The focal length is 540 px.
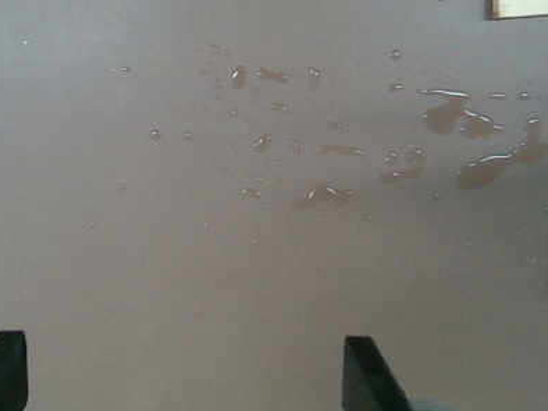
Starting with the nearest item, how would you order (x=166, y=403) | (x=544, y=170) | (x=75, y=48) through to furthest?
1. (x=75, y=48)
2. (x=544, y=170)
3. (x=166, y=403)

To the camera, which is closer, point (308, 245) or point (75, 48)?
point (75, 48)

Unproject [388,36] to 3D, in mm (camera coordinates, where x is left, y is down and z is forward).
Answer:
(-126, -187, 598)

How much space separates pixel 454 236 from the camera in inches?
26.30

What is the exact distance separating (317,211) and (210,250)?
0.444ft

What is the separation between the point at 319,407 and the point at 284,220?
25.3 centimetres

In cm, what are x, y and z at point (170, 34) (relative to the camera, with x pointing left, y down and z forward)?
(11.5, -18.9, 57.6)

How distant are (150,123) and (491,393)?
544 mm

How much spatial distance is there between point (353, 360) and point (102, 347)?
586mm

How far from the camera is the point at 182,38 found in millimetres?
578

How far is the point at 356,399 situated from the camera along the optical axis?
14.7cm

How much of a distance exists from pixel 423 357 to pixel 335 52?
0.393 metres

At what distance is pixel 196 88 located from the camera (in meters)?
0.594

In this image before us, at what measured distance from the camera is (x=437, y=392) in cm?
72.4

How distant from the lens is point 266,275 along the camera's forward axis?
663 mm

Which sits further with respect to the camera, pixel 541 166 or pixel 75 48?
pixel 541 166

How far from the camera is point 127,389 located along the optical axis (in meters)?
0.690

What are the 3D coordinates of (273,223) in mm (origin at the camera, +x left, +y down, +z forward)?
(2, 21, 645)

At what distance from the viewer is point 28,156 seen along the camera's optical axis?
599 mm

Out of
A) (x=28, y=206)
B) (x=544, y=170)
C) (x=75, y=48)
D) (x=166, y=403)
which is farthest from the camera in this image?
(x=166, y=403)

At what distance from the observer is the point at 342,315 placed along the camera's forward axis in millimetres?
685

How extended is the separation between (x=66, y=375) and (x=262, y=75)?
1.466 feet

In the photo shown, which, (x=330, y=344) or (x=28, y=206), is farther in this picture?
(x=330, y=344)
